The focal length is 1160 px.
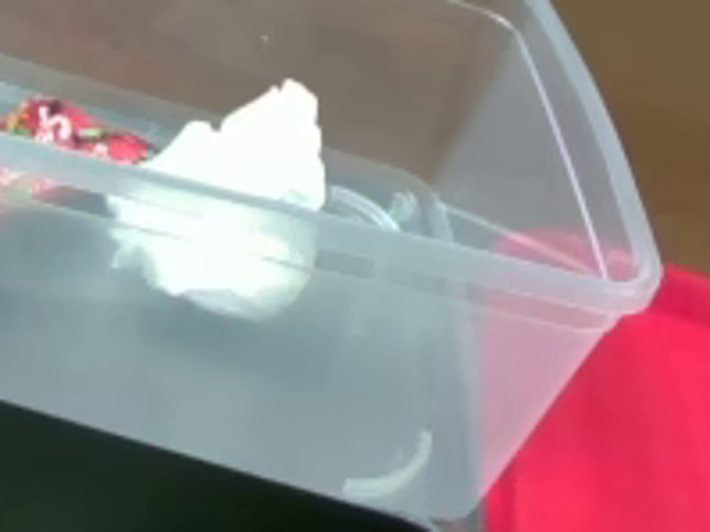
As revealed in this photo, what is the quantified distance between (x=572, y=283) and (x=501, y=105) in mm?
144

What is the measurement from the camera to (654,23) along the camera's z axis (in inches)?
24.42

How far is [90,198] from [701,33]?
467mm

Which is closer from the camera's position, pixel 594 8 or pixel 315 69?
pixel 315 69

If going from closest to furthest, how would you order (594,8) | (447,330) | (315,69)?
(447,330) → (315,69) → (594,8)

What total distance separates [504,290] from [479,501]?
86mm

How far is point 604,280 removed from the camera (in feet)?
0.890

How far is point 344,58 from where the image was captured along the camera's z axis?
1.390 ft

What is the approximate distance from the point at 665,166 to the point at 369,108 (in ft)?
0.670

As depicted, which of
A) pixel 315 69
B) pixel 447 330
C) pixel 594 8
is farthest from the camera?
pixel 594 8

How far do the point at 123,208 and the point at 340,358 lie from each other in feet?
0.209

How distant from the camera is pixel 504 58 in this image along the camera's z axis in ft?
1.318

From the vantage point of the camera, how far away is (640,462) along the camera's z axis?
38.7cm

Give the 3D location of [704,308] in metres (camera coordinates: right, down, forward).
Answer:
(0.138, 0.016, 0.460)

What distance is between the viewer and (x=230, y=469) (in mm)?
271

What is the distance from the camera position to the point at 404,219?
0.445 metres

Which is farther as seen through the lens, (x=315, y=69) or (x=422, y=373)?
(x=315, y=69)

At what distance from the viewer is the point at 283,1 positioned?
16.09 inches

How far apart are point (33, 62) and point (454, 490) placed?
0.225m

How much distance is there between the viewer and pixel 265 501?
275 millimetres

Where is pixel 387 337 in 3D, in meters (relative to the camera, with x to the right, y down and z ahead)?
(0.008, 0.016, 0.272)

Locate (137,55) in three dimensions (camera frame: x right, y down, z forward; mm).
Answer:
(-80, -78, 423)
